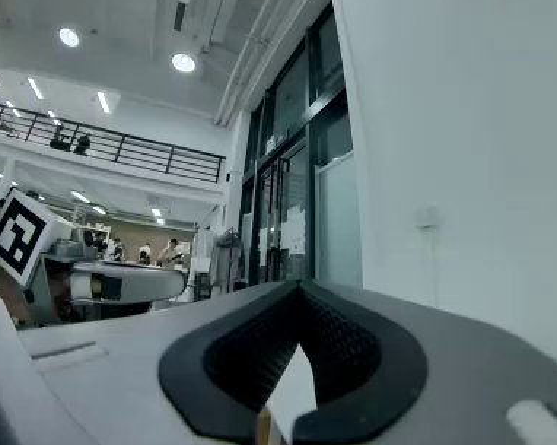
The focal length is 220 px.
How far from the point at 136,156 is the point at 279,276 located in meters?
4.193

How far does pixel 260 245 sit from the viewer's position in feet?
10.672

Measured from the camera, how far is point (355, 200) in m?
1.662

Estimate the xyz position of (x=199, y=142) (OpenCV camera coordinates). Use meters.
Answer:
(-2.039, -1.947, 5.146)

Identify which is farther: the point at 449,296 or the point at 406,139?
the point at 406,139

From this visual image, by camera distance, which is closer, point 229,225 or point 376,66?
point 376,66

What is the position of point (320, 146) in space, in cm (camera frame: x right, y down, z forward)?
(44.8, -81.2, 223.9)

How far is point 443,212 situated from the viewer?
730mm

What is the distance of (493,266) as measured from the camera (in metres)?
0.548

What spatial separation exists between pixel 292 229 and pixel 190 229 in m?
4.616

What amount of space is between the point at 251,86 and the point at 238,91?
0.501 metres

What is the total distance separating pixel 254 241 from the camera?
345.9 centimetres

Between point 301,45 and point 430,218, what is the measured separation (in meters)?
3.754

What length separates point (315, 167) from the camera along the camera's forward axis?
2.189m

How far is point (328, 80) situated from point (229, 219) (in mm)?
3002

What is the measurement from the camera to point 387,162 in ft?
3.276

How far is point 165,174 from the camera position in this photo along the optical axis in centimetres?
461.6

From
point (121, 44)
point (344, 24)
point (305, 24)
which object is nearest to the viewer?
point (344, 24)

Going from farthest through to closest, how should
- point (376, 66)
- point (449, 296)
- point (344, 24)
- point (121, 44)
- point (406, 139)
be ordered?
point (121, 44) > point (344, 24) > point (376, 66) > point (406, 139) > point (449, 296)

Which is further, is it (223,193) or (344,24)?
(223,193)

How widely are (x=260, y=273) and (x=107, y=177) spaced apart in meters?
3.909

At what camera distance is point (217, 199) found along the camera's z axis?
5.058 metres

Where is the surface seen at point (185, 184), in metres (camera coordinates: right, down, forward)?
(-2.100, -0.796, 4.764)
